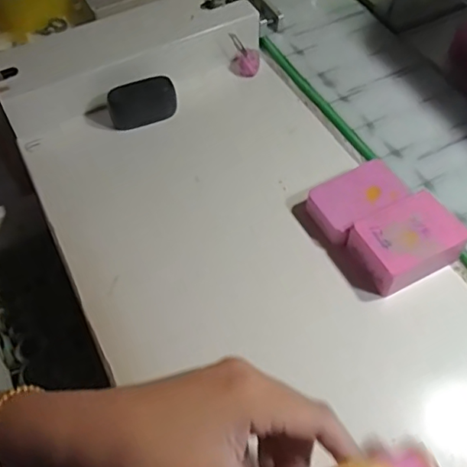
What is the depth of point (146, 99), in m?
0.494
